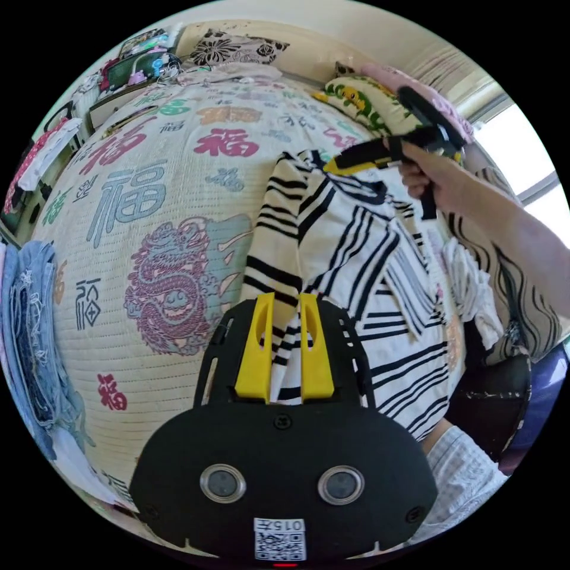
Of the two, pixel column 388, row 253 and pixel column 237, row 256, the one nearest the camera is pixel column 237, row 256.
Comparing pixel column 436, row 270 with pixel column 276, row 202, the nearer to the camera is pixel column 276, row 202.
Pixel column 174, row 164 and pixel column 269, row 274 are 311 mm apart.
